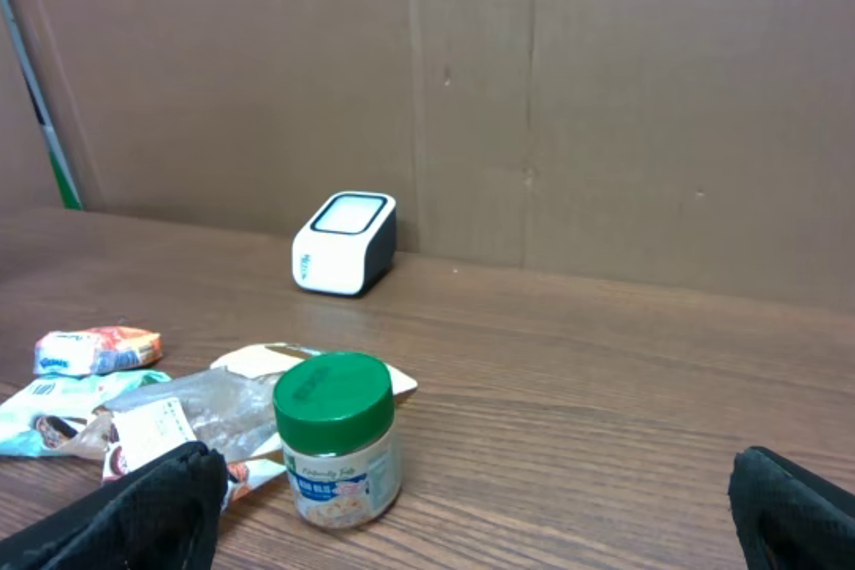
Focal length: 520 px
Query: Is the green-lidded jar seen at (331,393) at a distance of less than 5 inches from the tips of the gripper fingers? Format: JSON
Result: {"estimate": false}
